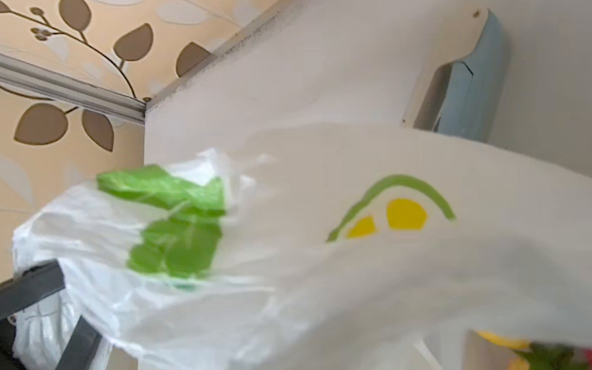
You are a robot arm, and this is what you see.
Given the surface at (175, 30) and the surface at (422, 13), return the one closer to the camera.
Answer: The surface at (422, 13) is nearer the lens.
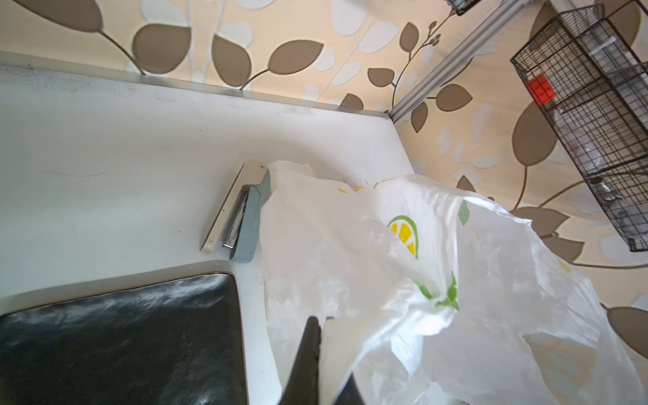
Given the surface at (231, 42) and the surface at (90, 174), return the one closer to the camera.
Answer: The surface at (90, 174) is nearer the lens.
